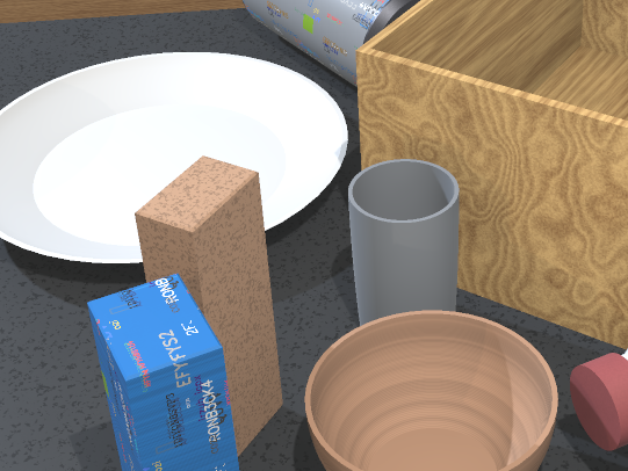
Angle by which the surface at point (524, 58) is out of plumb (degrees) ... 0°
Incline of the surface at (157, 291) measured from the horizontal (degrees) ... 0°
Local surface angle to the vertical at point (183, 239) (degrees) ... 0°
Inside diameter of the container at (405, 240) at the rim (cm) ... 4 centimetres
